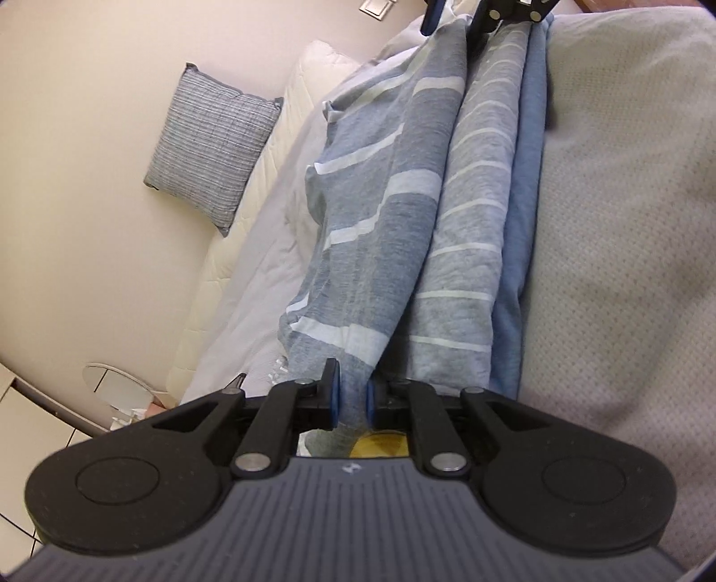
Locate the plain blue cloth with one point. Don't guess: give "none" if it isn't shown.
Answer: (521,233)
please estimate depth for the spot at pixel (484,431)
Answer in inches. Roughly is fine.
Answer: 3
